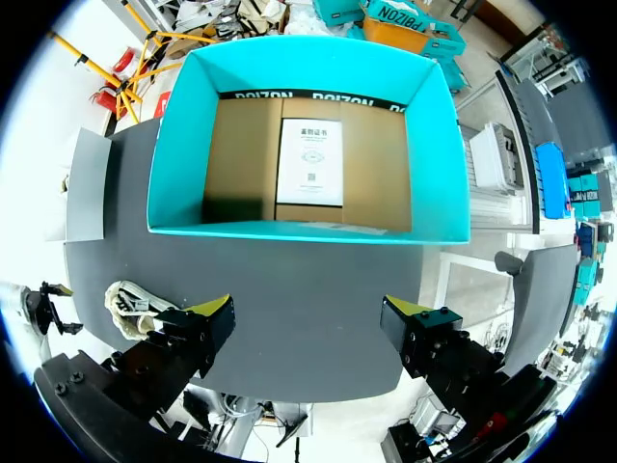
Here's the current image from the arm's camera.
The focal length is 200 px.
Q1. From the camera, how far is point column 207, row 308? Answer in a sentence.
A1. In this image, the depth of point column 207, row 308 is roughly 90 mm.

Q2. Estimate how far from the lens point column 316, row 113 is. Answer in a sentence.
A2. The distance from the camera to point column 316, row 113 is 346 mm.

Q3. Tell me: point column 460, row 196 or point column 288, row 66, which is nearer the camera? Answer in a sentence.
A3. Depth-wise, of point column 460, row 196 and point column 288, row 66, the nearer is point column 460, row 196.

